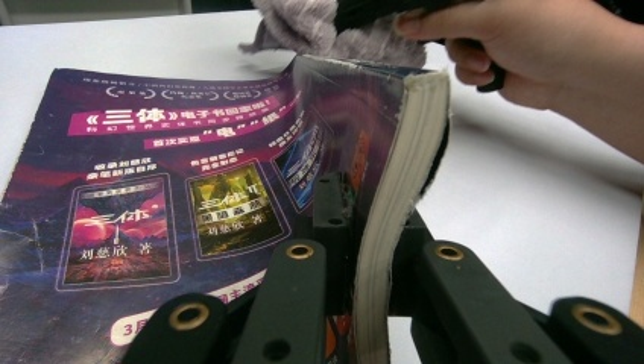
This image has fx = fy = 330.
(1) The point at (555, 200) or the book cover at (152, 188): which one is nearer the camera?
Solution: the book cover at (152, 188)
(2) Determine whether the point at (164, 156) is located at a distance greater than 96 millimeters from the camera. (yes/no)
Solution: yes
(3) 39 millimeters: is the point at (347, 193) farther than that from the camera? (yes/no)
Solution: yes
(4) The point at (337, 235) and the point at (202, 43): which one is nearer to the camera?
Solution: the point at (337, 235)
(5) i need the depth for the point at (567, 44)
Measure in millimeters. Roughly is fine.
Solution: 210 millimeters
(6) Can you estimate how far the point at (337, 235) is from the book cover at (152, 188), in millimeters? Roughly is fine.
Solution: 133 millimeters
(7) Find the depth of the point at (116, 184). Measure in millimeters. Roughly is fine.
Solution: 171 millimeters
